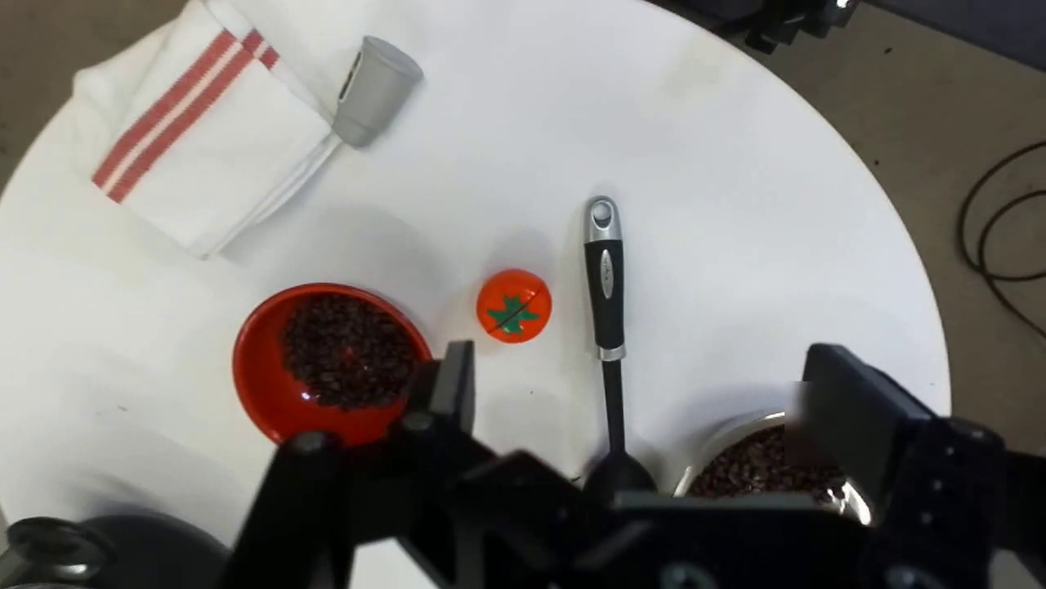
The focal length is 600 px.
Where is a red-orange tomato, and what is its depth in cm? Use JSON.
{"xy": [513, 303], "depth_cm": 46.0}
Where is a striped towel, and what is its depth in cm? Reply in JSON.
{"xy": [223, 140], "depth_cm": 43.4}
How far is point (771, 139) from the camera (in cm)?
44.7
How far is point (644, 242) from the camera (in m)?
0.479
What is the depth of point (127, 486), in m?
0.593
